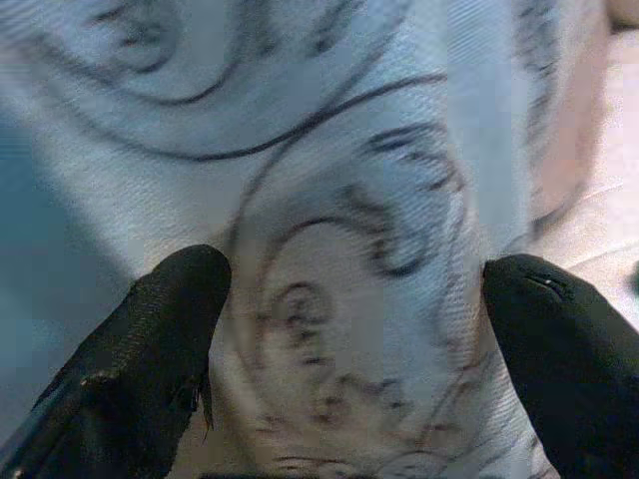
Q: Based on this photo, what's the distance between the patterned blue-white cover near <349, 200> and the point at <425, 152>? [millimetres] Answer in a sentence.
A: The patterned blue-white cover near <349, 200> and the point at <425, 152> are 18 mm apart.
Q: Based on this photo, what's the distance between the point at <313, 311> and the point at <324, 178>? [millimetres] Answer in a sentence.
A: The point at <313, 311> and the point at <324, 178> are 34 mm apart.
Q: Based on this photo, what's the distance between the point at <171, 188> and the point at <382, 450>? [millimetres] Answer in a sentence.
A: The point at <171, 188> and the point at <382, 450> are 89 mm apart.
